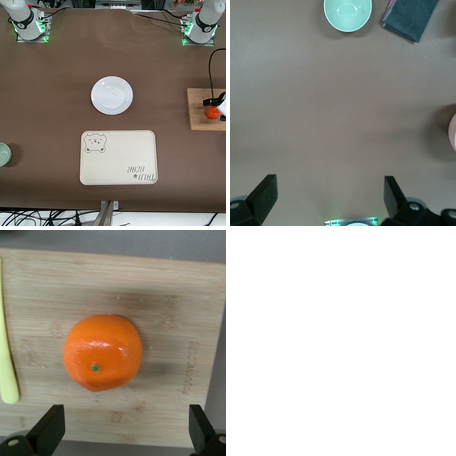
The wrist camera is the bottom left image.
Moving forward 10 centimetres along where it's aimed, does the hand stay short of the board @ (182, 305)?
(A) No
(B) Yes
(A) No
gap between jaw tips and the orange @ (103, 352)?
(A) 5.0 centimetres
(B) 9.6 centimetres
(A) 5.0 centimetres
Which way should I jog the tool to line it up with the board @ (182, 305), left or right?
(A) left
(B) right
(B) right
